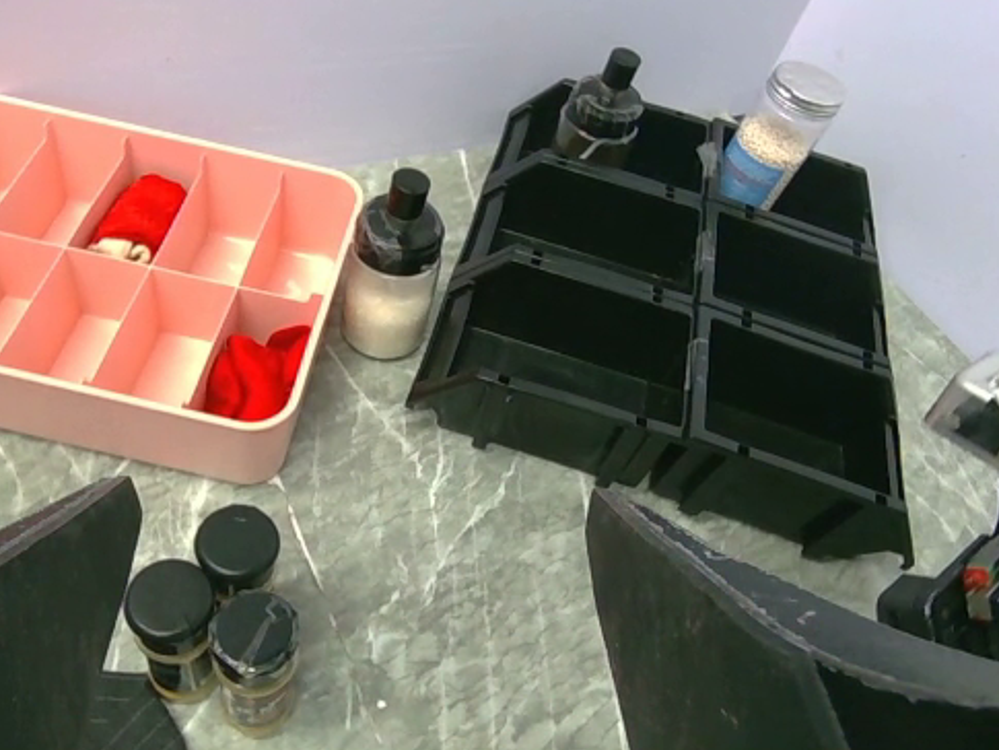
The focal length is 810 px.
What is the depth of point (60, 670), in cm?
11.6
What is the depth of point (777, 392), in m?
0.59
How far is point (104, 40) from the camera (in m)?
0.58
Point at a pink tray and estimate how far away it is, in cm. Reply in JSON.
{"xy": [50, 338], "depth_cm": 54.0}
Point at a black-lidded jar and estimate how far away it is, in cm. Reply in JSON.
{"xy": [169, 598], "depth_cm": 36.6}
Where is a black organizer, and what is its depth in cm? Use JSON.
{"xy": [639, 328], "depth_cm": 58.2}
